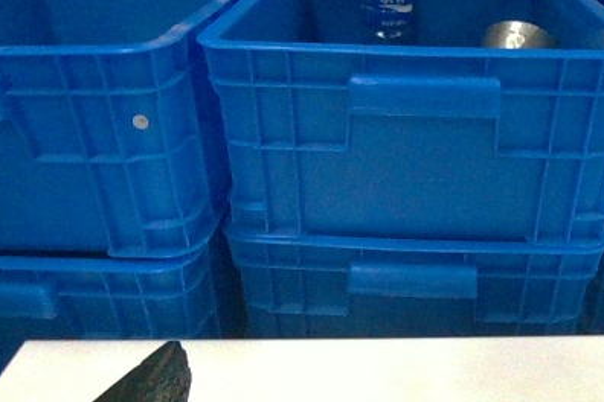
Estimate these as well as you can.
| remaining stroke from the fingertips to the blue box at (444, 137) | 13 inches |
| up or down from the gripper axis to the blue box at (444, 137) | down |
